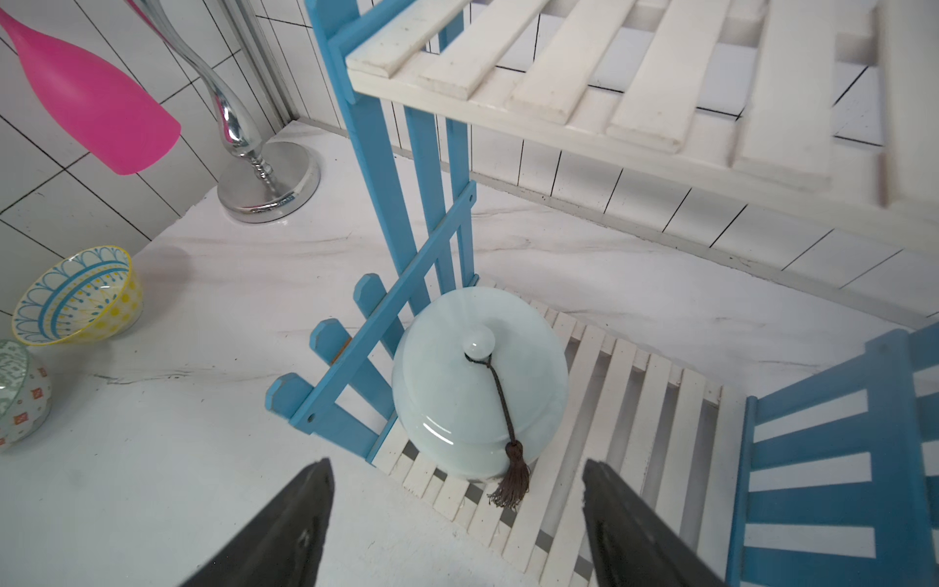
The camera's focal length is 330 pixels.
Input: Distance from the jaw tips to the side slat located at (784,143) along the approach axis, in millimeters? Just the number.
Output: 28
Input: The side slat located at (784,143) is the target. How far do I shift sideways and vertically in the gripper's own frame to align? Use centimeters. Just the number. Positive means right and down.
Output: [+8.2, -8.3]
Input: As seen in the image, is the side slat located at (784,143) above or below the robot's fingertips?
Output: above
